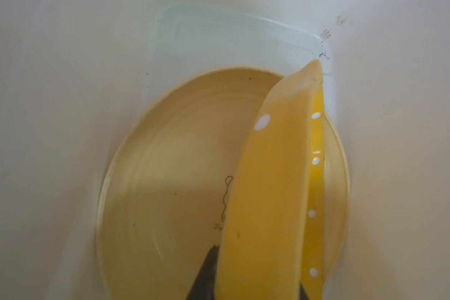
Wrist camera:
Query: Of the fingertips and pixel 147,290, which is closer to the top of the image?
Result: The fingertips are nearer the top of the image than pixel 147,290.
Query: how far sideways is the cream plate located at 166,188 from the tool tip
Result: About 5.9 centimetres to the left, I think.
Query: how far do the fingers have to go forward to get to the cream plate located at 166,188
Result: About 7.5 centimetres.
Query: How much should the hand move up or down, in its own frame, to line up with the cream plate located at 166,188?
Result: It's 3.4 centimetres down in the gripper's frame.
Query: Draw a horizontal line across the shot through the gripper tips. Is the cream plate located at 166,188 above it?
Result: Yes.
